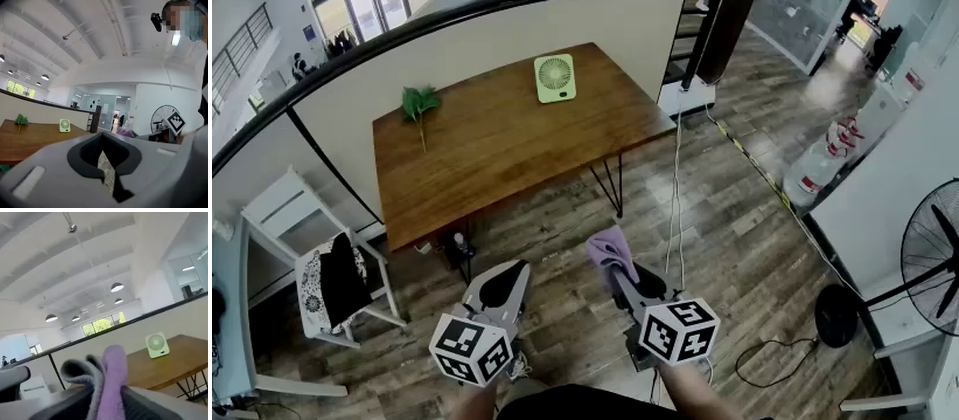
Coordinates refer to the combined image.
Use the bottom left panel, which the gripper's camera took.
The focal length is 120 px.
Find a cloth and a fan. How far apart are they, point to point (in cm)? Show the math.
Cloth: pixel (107, 394), depth ≈ 9.3 cm
Fan: pixel (156, 347), depth ≈ 77.4 cm
Difference in the image plane ≈ 32.0 cm
Depth difference = 77.4 - 9.3 = 68.1 cm
Total distance = √(difference in the image plane² + depth difference²) = √(32.0² + 68.1²) = 75.2 cm
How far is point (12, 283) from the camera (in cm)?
336.3
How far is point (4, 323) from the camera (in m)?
3.84
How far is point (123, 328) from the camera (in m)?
1.07
